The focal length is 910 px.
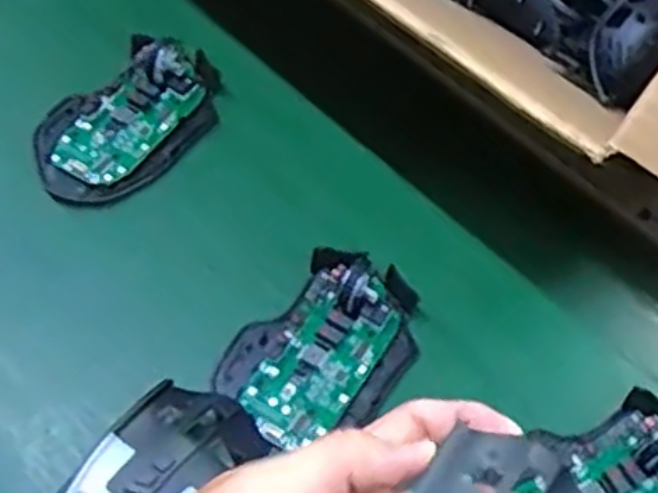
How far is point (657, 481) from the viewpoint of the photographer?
402 mm

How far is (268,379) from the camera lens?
0.426 m

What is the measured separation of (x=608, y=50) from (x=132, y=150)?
25.5 centimetres

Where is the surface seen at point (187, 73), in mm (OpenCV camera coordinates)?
(-79, -98, 517)

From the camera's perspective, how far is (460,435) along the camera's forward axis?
11.81 inches

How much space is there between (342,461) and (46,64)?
0.428 m

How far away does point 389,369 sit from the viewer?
17.11 inches

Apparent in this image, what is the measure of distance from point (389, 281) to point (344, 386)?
6.3 cm

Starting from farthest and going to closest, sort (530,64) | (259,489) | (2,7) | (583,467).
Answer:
(2,7), (530,64), (583,467), (259,489)

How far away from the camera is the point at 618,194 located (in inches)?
19.56

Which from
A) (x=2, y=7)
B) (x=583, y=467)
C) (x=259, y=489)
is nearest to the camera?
(x=259, y=489)

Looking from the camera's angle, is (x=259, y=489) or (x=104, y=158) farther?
(x=104, y=158)

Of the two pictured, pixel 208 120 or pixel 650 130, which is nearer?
pixel 650 130

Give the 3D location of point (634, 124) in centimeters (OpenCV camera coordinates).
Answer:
(11.8, -4.7, 34.6)

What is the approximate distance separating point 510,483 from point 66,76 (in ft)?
1.484

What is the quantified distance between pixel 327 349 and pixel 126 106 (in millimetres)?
182

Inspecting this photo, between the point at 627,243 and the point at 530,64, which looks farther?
the point at 627,243

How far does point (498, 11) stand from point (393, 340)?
19.6cm

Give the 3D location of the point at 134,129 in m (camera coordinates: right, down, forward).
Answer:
(-0.104, -0.063, 0.496)

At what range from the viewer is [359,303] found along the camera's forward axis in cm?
43.6

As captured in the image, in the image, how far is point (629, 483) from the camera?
40.1 centimetres

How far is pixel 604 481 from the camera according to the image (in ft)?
1.318

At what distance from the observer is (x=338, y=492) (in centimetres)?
28.6
